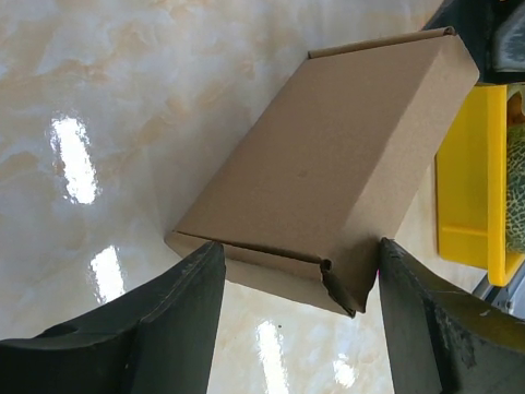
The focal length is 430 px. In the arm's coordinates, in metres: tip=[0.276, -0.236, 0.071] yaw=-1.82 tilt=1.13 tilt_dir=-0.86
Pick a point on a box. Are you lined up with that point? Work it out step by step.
Box: at (320, 182)
Spot straight below the gripper: (298, 251)
Offset right in the image ≈ 0.009 m
Offset up in the image ≈ 0.024 m
Image right, in the arm's axes = (cos(yaw), sin(yaw)) = (cos(-1.82), sin(-1.82)) = (-0.247, -0.969)
Image up, in the arm's axes = (-sin(yaw), cos(yaw)) = (0.969, -0.247)
Move = offset right * image right + offset up * image up = 0.009 * (-0.247, -0.969) + 0.024 * (0.969, -0.247) = (0.021, -0.015) m
New position = tip + move = (0.276, -0.236) + (0.021, -0.015) = (0.297, -0.251) m
Distance to move = sqrt(0.021^2 + (-0.015)^2) = 0.026 m
Lined up (within 0.02 m)? 0.026 >= 0.02, so no
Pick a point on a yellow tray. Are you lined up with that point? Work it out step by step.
Yellow tray: at (470, 158)
Spot straight below the gripper: (298, 251)
Offset right in the image ≈ 0.254 m
Offset up in the image ≈ 0.042 m
Image right, in the arm's axes = (cos(yaw), sin(yaw)) = (cos(-1.82), sin(-1.82)) = (-0.247, -0.969)
Image up, in the arm's axes = (-sin(yaw), cos(yaw)) = (0.969, -0.247)
Move = offset right * image right + offset up * image up = 0.254 * (-0.247, -0.969) + 0.042 * (0.969, -0.247) = (-0.022, -0.257) m
New position = tip + move = (0.276, -0.236) + (-0.022, -0.257) = (0.254, -0.493) m
Distance to move = sqrt((-0.022)^2 + (-0.257)^2) = 0.258 m
Lined up (within 0.02 m)? 0.258 >= 0.02, so no
